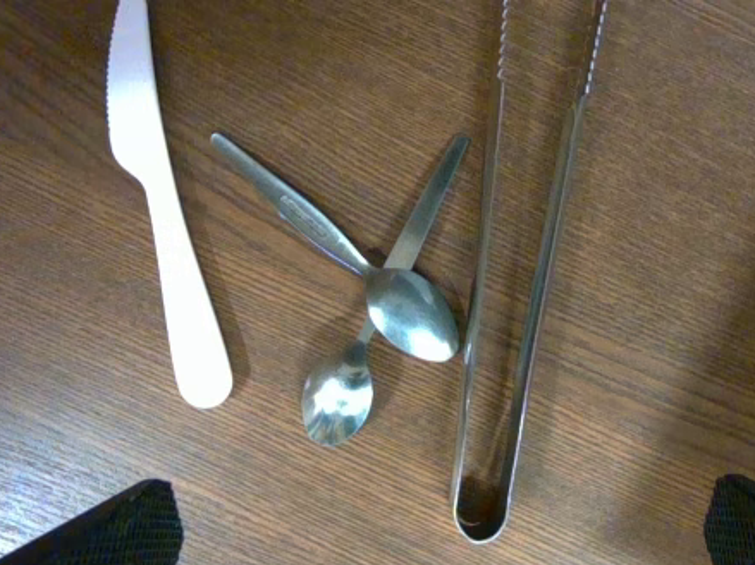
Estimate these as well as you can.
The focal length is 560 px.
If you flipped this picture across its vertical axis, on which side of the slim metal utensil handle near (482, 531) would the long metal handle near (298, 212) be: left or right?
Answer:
right
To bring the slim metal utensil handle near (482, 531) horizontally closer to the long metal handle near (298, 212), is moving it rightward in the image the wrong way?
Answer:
yes
